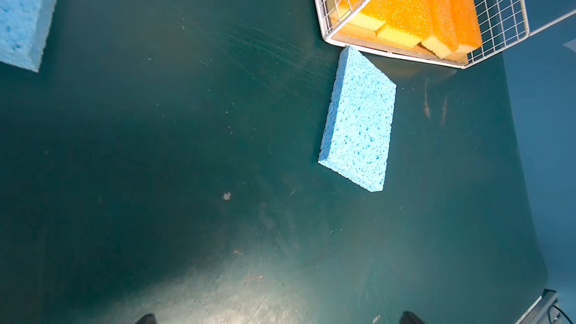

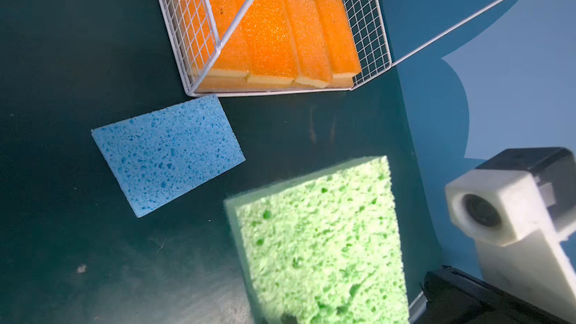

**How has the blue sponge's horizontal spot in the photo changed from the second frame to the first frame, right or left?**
Right.

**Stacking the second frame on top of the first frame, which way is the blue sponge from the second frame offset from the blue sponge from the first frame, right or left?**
Left.

